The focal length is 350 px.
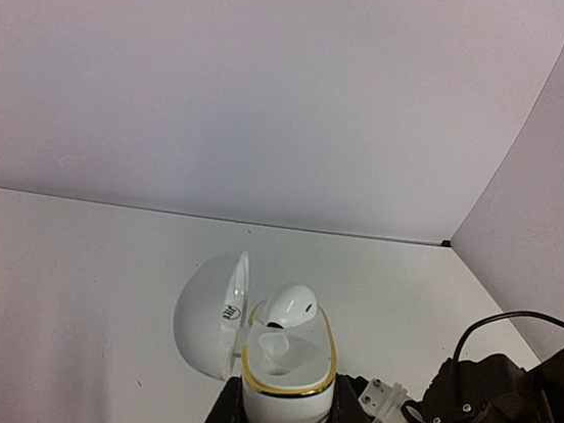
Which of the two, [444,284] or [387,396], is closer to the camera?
[387,396]

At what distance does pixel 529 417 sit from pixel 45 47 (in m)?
0.670

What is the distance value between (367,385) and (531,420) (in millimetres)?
150

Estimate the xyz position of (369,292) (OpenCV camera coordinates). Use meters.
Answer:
(0.158, 0.147, 0.604)

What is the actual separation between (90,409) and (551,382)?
0.409 metres

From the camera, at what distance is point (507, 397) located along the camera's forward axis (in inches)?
6.65

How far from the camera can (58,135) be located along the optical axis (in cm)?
46.1

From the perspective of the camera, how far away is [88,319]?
0.356m

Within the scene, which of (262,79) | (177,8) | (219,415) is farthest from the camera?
(262,79)

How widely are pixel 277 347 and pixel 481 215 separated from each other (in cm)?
96.7

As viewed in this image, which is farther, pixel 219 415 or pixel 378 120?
pixel 378 120

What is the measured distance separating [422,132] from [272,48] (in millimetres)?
367

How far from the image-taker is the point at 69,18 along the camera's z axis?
367 millimetres

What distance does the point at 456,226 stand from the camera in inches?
36.28

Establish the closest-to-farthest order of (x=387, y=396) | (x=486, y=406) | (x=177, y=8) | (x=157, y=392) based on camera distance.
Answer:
(x=486, y=406), (x=387, y=396), (x=157, y=392), (x=177, y=8)

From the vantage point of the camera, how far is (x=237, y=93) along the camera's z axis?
1.696ft

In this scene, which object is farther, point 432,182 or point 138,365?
point 432,182

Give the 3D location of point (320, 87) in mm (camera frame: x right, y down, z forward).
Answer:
(63, -206, 550)

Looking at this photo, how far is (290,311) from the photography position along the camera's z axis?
8.9 centimetres

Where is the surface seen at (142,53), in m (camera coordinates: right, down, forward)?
(-0.200, -0.225, 0.435)

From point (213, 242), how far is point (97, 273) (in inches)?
7.96

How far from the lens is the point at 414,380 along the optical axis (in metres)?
0.457

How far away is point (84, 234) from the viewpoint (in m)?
0.462
